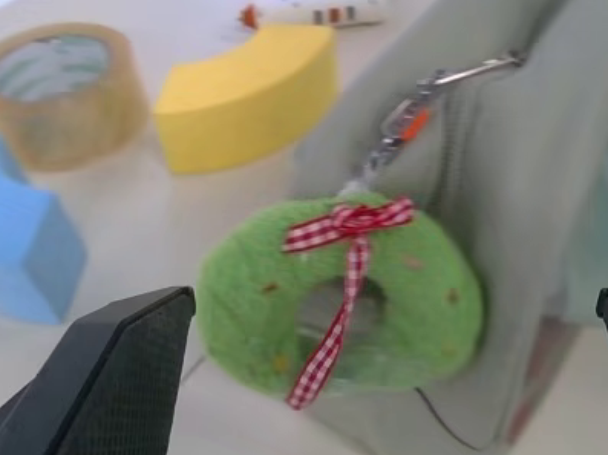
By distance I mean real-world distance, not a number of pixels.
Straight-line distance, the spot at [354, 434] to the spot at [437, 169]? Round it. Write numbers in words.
Thirteen centimetres
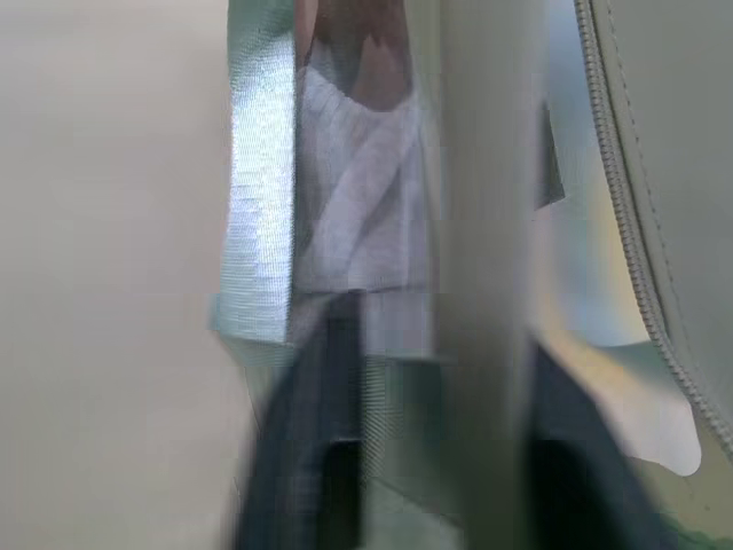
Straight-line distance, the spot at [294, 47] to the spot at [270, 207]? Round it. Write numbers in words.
Five centimetres
